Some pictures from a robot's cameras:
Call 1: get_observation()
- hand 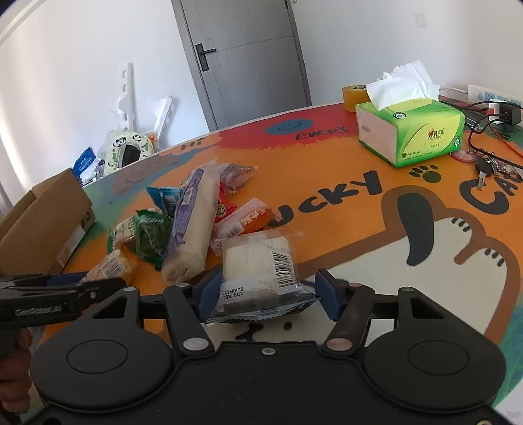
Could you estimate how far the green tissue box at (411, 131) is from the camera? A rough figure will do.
0.23 meters
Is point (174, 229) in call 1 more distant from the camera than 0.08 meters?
yes
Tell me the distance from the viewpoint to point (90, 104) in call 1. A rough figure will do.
1.45 meters
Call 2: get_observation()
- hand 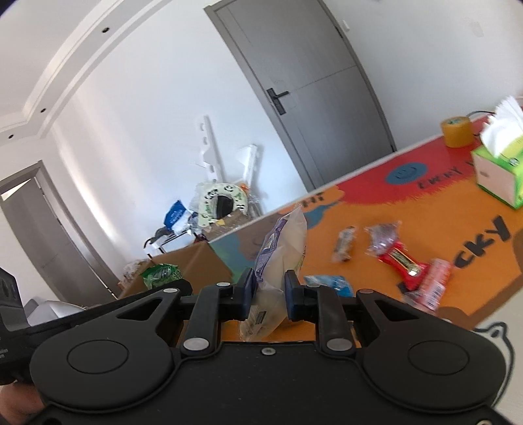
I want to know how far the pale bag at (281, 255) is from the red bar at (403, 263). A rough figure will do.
0.17 meters
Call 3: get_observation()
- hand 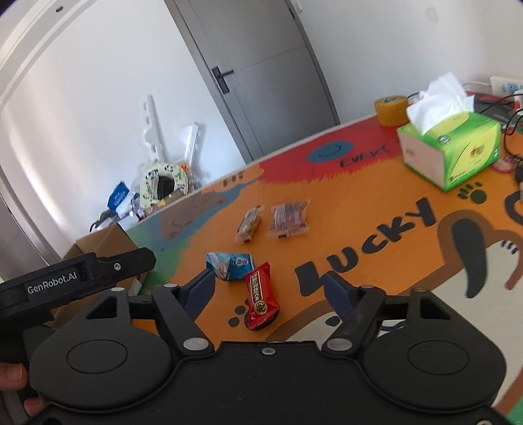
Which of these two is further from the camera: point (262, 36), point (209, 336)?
point (262, 36)
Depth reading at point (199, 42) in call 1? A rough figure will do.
1.43 meters
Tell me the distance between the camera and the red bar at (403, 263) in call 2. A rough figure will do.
0.24 meters
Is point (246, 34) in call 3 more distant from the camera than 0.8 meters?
yes
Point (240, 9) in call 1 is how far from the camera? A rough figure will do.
1.33 meters
